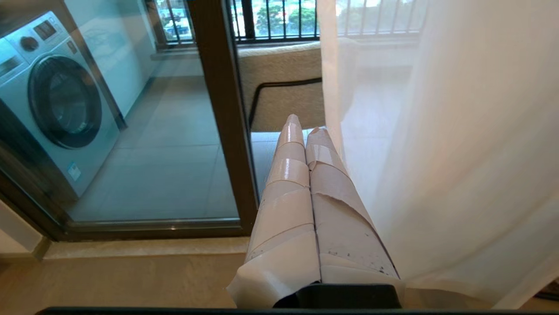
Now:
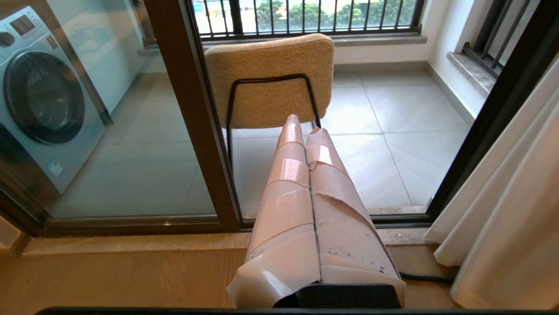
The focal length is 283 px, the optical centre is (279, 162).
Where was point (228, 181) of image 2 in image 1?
[251, 182]
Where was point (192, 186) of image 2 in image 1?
[214, 188]
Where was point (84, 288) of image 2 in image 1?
[108, 292]
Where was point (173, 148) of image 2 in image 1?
[197, 150]
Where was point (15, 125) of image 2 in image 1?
[40, 131]
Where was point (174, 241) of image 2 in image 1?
[195, 244]
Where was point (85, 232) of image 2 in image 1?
[106, 236]
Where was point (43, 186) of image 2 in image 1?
[66, 191]
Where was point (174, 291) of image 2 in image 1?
[198, 294]
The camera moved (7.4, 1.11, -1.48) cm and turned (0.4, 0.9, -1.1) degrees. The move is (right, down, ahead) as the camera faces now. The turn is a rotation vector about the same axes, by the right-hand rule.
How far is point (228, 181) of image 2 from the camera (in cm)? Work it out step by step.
Same point in image 1: (251, 182)
Lens distortion: small
Corrected for the turn = (251, 182) rotated by (-0.4, -0.9, 1.1) degrees = (246, 183)
Disparity in x = 246 − 228 = 18 px
Pixels from centre = 246 − 279 = -33 px
Depth = (focal length × move right − pixels from centre × move ahead) / disparity = (283 × 7.4 − (-33) × (-1.48)) / 18 = (2094.2 − 48.84) / 18 = 2045.36 / 18 = 113.6 cm
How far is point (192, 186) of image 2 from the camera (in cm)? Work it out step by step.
Same point in image 1: (214, 188)
Lens distortion: small
Corrected for the turn = (214, 188) rotated by (-0.4, -0.9, 1.1) degrees = (209, 189)
Disparity in x = 209 − 192 = 17 px
Pixels from centre = 209 − 279 = -70 px
Depth = (focal length × move right − pixels from centre × move ahead) / disparity = (283 × 7.4 − (-70) × (-1.48)) / 17 = (2094.2 − 103.6) / 17 = 1990.6 / 17 = 117.1 cm
